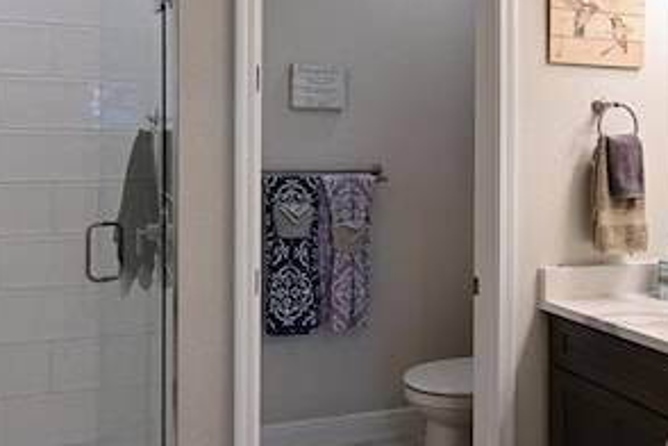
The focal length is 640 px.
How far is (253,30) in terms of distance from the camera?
1667 mm

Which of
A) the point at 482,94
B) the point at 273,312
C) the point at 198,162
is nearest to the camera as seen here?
the point at 198,162

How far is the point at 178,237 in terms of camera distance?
1.64 m

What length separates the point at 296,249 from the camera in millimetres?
2808

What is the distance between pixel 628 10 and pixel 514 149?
24.5 inches

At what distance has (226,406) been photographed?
67.7 inches

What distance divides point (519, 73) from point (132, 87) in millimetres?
1201

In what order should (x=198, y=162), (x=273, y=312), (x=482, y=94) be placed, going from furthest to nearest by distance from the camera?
(x=273, y=312), (x=482, y=94), (x=198, y=162)

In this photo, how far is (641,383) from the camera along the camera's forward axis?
1.75 metres

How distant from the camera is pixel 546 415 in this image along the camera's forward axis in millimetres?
2113

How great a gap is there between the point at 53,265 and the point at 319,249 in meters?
1.11

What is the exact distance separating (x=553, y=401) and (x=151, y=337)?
1255mm

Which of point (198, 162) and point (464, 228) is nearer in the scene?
point (198, 162)

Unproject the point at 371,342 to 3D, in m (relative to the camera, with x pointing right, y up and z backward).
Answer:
(0.16, -0.55, -3.07)

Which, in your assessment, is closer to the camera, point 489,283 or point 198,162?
point 198,162

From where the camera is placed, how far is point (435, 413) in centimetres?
253

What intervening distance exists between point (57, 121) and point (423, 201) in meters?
1.69

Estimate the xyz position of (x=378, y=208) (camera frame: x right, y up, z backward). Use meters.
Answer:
(0.20, 0.08, -3.03)

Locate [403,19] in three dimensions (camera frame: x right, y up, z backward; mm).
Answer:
(321, 975, -3023)

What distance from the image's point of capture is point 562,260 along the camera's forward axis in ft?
6.92

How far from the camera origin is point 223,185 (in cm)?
167

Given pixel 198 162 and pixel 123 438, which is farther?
pixel 123 438

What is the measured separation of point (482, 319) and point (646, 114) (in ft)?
2.85
